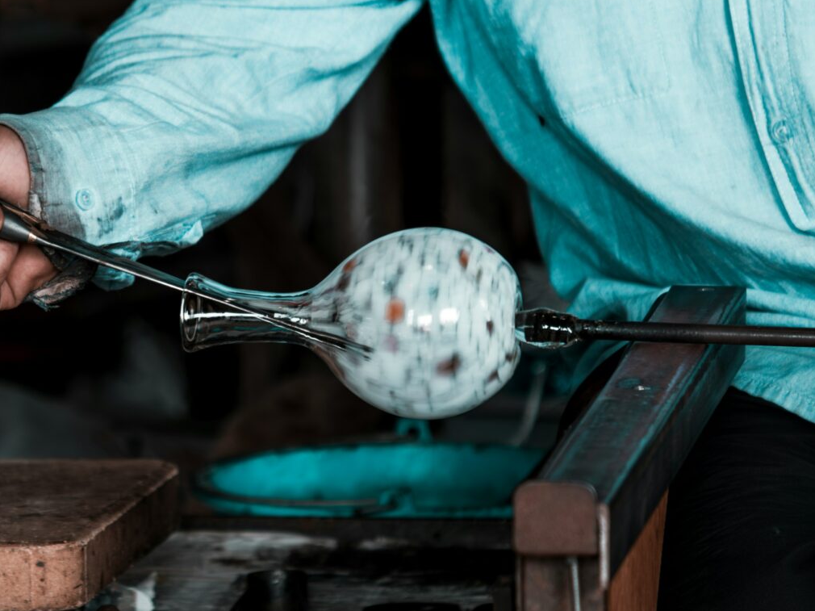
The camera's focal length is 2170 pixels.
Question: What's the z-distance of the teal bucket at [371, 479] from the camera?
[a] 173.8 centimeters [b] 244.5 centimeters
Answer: [a] 173.8 centimeters

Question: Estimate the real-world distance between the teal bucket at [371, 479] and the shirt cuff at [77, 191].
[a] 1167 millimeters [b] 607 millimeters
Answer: [b] 607 millimeters

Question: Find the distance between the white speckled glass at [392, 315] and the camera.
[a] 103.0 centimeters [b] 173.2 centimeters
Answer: [a] 103.0 centimeters

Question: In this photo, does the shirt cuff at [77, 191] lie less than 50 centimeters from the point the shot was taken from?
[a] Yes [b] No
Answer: [b] No

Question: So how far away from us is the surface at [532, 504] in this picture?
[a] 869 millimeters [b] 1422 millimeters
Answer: [a] 869 millimeters

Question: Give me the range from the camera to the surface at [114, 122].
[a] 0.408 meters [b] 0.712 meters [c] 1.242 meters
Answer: [c] 1.242 meters

